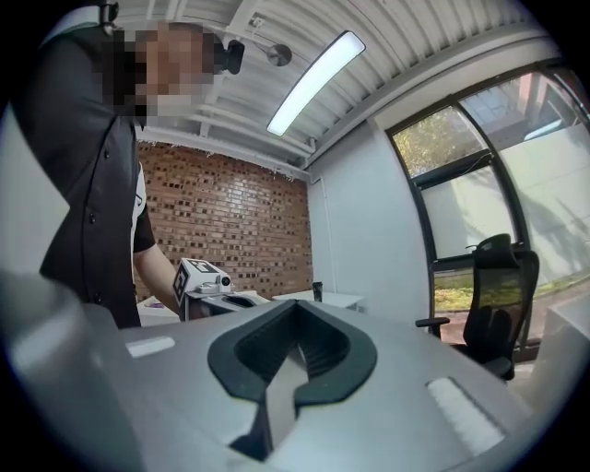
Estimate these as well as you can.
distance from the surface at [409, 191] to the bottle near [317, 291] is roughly 50.0 inches
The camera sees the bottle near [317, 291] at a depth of 42.7 inches.
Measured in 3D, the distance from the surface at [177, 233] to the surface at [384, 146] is 87.4 inches.
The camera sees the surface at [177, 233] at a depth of 43.0 inches.
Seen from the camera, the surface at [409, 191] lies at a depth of 43.8 inches.
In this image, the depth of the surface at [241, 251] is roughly 56.1 inches.
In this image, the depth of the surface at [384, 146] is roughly 45.6 inches.
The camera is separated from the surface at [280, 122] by 46.6 inches.
